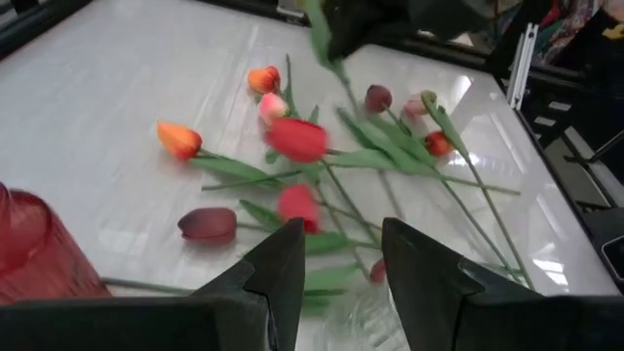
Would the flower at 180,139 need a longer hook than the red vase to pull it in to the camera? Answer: Yes.
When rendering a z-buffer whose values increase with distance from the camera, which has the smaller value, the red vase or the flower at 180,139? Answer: The red vase.
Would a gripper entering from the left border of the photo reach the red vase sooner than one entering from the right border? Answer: Yes.
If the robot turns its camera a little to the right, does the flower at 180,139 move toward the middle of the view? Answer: No.
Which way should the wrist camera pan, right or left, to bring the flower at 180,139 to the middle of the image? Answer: Left.
